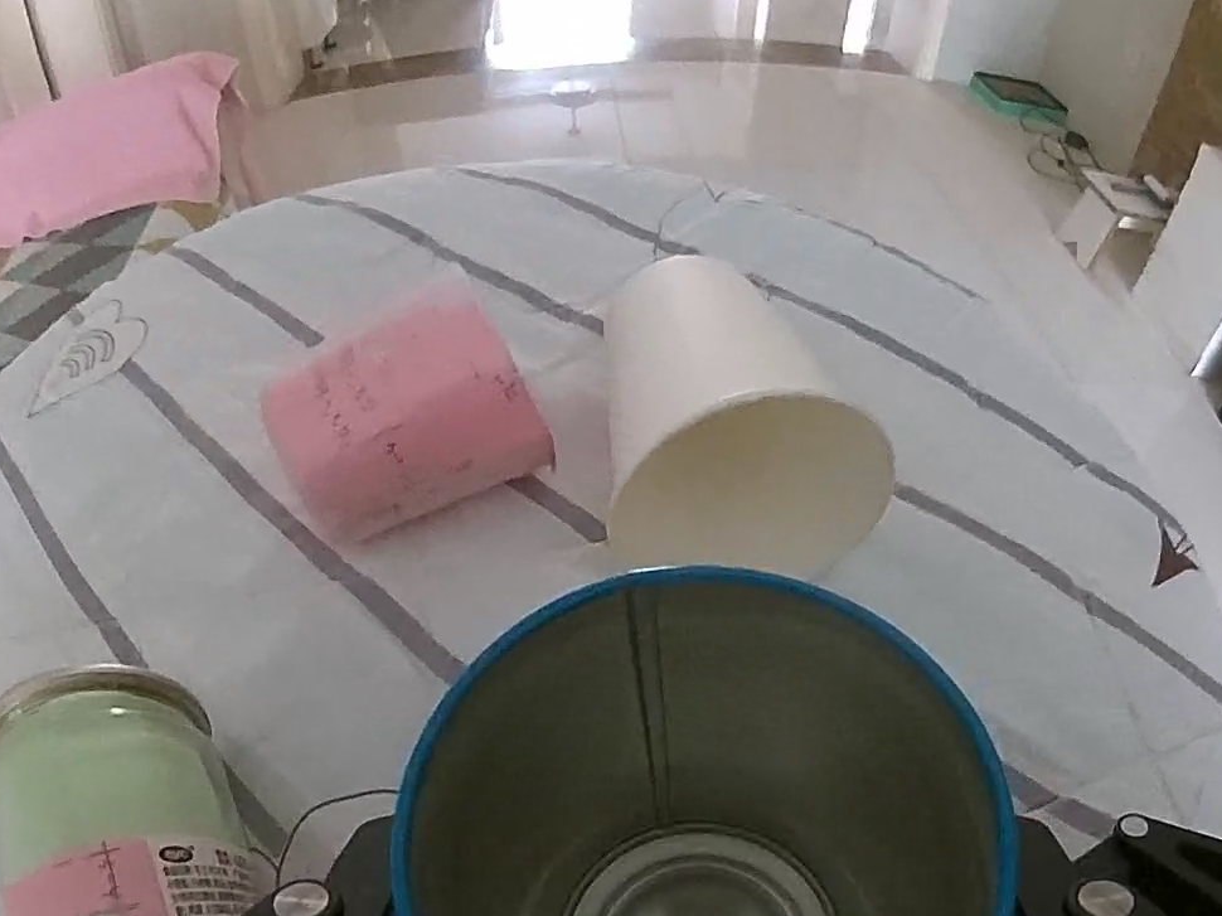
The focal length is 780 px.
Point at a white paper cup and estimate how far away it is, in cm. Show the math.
Position in the image: (738, 459)
Edges: (610, 418), (868, 414)
Apparent size = √((868 − 610)² + (418 − 414)²) = 258 px
Real size ≈ 6.3 cm
Depth = focal length × real size ÷ apparent size = 780 × 6.3 ÷ 258 = 19.0 cm
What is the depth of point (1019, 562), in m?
0.228
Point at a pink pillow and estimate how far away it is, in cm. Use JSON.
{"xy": [130, 140], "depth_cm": 85.5}
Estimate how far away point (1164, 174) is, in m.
1.651
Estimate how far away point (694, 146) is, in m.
1.868
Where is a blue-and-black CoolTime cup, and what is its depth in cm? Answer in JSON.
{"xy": [703, 833], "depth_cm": 12.3}
